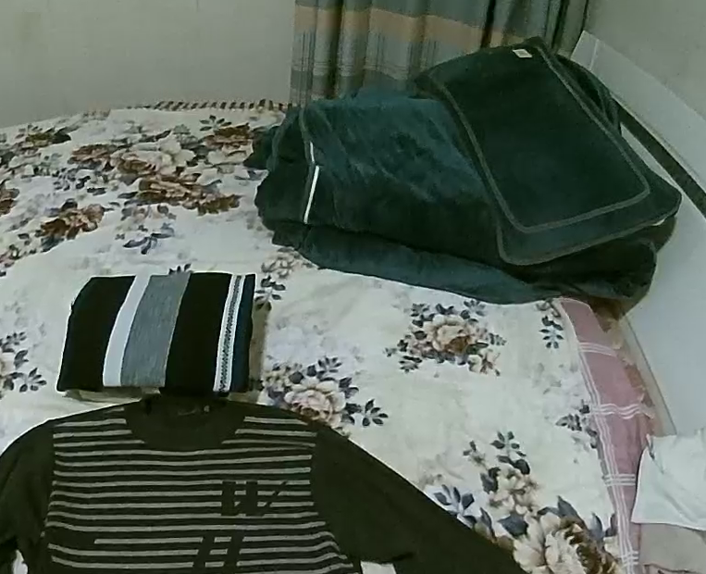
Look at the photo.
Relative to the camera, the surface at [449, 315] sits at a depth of 103.0 centimeters.
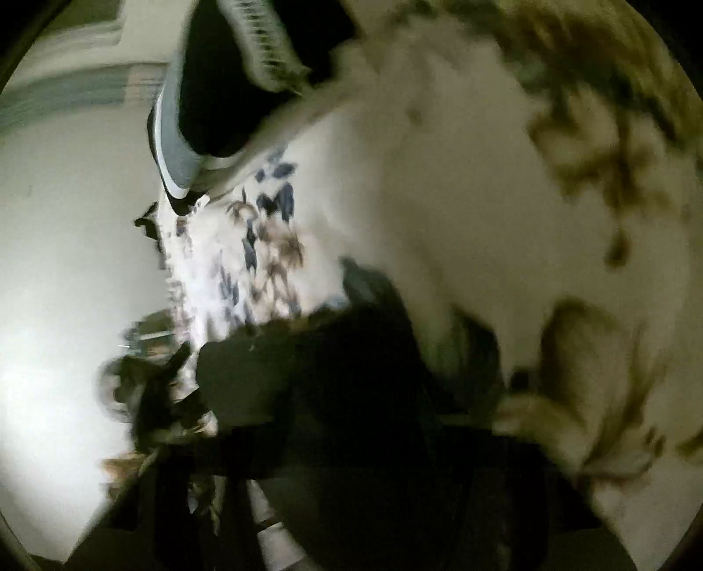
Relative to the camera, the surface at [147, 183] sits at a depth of 128.1 centimeters.
